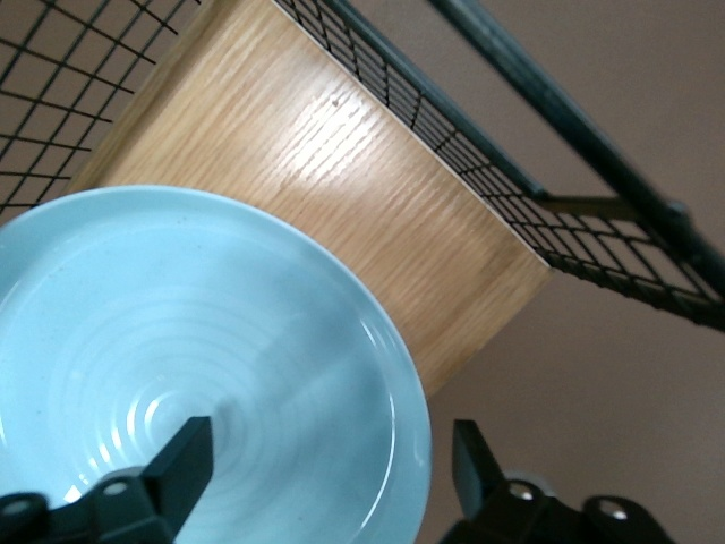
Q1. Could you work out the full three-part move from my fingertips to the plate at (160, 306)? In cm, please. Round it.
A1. 6 centimetres to the left, then 5 centimetres up, then 0 centimetres back

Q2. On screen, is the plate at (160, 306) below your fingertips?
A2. no

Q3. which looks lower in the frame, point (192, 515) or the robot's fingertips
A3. point (192, 515)

